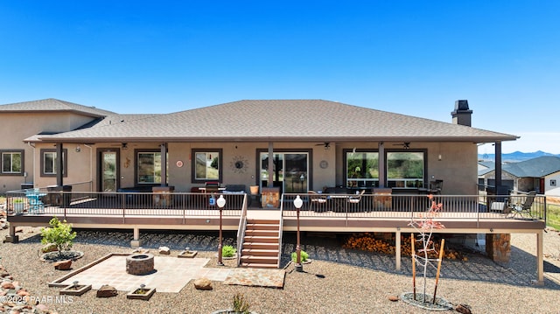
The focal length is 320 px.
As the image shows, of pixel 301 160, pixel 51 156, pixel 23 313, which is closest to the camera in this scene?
pixel 23 313

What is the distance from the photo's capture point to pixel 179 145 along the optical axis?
1499cm

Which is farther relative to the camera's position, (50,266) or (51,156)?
(51,156)

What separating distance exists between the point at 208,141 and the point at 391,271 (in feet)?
26.1

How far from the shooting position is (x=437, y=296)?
8.10m

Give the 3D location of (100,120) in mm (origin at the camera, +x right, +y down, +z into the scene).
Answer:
(-11851, -2422, 21156)

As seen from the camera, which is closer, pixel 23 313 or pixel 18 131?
pixel 23 313

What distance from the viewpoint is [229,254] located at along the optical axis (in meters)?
9.78

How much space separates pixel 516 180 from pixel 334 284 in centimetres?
4075

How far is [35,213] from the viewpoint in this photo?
11289 millimetres

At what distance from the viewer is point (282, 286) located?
7.58 meters

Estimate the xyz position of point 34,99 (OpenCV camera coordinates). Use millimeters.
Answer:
(-17945, -4222, 23469)

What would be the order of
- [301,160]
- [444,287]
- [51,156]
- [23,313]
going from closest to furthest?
1. [23,313]
2. [444,287]
3. [301,160]
4. [51,156]

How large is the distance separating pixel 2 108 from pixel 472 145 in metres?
27.3

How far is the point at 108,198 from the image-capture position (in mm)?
14938

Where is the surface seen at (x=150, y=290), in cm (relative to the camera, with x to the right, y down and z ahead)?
(-283, 292, 699)

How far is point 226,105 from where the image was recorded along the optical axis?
17.6 metres

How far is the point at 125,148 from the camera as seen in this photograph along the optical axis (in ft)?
51.0

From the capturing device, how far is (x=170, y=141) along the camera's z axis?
12.7 meters

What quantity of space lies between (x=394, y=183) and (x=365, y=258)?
512 cm

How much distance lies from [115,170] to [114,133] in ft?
11.2

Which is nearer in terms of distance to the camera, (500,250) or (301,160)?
(500,250)

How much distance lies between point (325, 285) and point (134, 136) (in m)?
9.23
